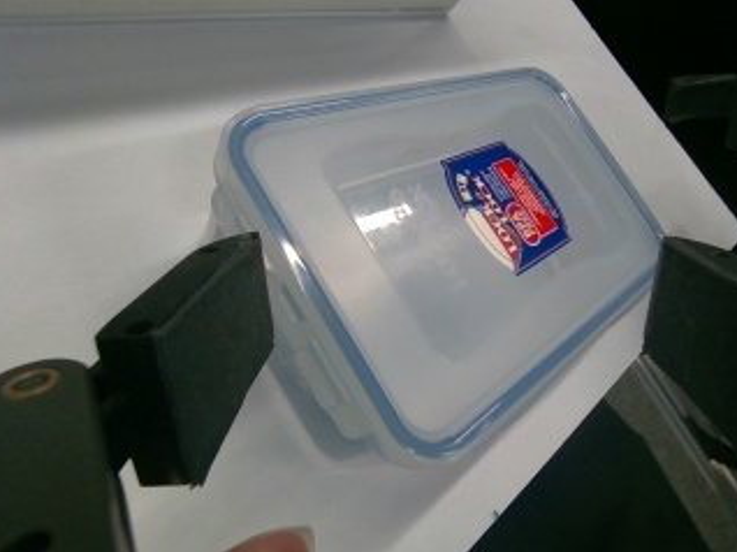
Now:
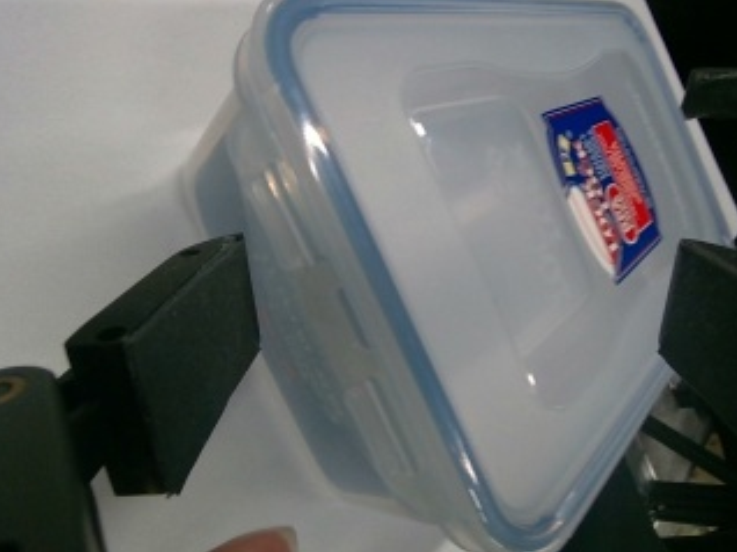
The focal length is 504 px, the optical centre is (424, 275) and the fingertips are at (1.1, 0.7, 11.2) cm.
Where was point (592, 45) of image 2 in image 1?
[497, 104]
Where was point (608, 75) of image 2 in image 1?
[513, 123]
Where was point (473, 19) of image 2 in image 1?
[383, 108]
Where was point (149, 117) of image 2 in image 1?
[177, 207]
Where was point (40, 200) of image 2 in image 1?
[109, 269]
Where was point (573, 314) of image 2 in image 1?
[473, 298]
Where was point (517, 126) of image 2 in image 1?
[419, 172]
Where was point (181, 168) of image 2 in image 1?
[200, 238]
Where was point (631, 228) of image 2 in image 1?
[533, 234]
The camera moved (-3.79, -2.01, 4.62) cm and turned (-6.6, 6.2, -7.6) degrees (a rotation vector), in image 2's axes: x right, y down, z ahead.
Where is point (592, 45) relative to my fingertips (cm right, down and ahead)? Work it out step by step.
Same point in image 1: (497, 104)
Lens distortion: small
Corrected for the turn = (497, 104) rotated by (6.6, -6.2, 7.6) degrees = (471, 47)
Shift in x = 471 - 592 = -121 px
Pixels from centre = 471 - 424 = 47 px
Depth = (focal length * move right - pixels from centre * move ahead) / shift = (504 * (-3.79) - 47 * 4.62) / (-121) = (-1910.16 - 217.14) / (-121) = -2127.3 / (-121) = 17.6 cm
Right of the camera = (x - centre x) * depth / focal length = (592 - 424) * 17.6 / 504 = 5.9 cm
Down from the camera = (y - centre y) * depth / focal length = (45 - 275) * 17.6 / 504 = -8.0 cm
From the fingertips = (right, down, depth) - fingertips = (5.9, -8.0, 17.6) - (1.1, 0.7, 11.2) = (4.8, -8.7, 6.4) cm
Between the fingers? no
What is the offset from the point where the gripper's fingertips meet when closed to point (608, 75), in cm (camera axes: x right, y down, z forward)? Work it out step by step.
Same point in image 1: (513, 123)
Lens distortion: small
Corrected for the turn = (513, 123) rotated by (6.6, -6.2, 7.6) degrees = (484, 70)
Shift in x = 484 - 608 = -124 px
Pixels from centre = 484 - 424 = 60 px
Depth = (focal length * move right - pixels from centre * move ahead) / shift = (504 * (-3.79) - 60 * 4.62) / (-124) = (-1910.16 - 277.2) / (-124) = -2187.36 / (-124) = 17.6 cm
Right of the camera = (x - centre x) * depth / focal length = (608 - 424) * 17.6 / 504 = 6.4 cm
Down from the camera = (y - centre y) * depth / focal length = (75 - 275) * 17.6 / 504 = -7.0 cm
From the fingertips = (right, down, depth) - fingertips = (6.4, -7.0, 17.6) - (1.1, 0.7, 11.2) = (5.3, -7.7, 6.4) cm
Between the fingers? no
